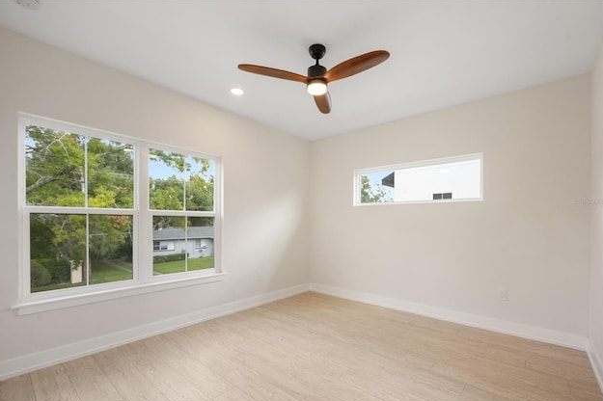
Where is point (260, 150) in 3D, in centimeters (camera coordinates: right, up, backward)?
(-62, 77, -431)

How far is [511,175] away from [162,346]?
415 centimetres

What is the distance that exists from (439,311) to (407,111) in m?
2.67

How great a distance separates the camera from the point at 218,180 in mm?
3824

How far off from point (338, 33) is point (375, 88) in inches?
41.4

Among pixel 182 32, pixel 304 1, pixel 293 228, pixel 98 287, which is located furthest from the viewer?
pixel 293 228

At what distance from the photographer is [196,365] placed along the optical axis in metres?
2.41

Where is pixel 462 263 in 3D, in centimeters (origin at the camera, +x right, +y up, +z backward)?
(199, -78, -345)

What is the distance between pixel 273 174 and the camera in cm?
451

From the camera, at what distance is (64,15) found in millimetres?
2098

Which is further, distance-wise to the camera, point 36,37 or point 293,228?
point 293,228

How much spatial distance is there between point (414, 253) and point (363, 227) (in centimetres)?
87

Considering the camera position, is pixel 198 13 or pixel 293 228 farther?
pixel 293 228

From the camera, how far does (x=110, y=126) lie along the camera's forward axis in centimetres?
279

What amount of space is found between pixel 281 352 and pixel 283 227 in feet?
7.26

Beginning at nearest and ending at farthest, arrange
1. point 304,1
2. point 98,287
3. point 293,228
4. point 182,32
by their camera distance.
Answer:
point 304,1 → point 182,32 → point 98,287 → point 293,228

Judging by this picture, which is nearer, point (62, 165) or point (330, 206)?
point (62, 165)

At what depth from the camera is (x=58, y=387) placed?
82.5 inches

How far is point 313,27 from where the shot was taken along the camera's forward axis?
2156mm

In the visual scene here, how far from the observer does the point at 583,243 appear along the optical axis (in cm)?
277

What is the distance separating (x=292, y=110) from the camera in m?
3.77

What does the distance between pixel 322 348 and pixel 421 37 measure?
2925 millimetres

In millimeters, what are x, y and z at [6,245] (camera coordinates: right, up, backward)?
(-2334, -355, -2205)
